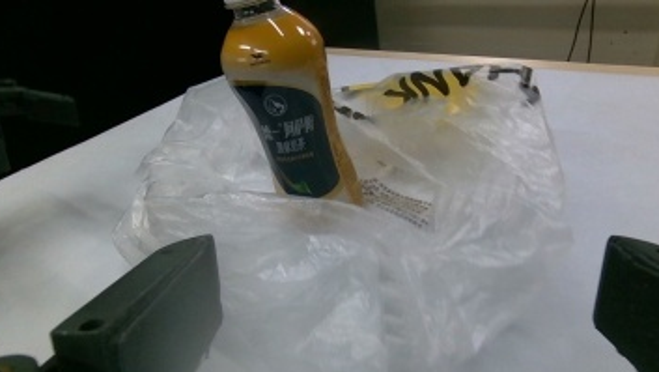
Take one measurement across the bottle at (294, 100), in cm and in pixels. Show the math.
True size ≈ 4.9 cm
Endpoints: (247, 113), (328, 92)
Size in pixels = sqrt((328 - 247)^2 + (113 - 92)^2) = 84 px
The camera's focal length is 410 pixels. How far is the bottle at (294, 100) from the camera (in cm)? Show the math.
Distance from the camera = focal length * true size / size in pixels = 410 * 4.9 / 84 = 23.9 cm
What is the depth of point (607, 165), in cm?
29.3
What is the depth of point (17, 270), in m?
0.333
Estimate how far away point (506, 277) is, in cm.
22.0
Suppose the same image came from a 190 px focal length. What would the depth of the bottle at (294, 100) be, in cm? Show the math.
Distance from the camera = focal length * true size / size in pixels = 190 * 4.9 / 84 = 11.1 cm
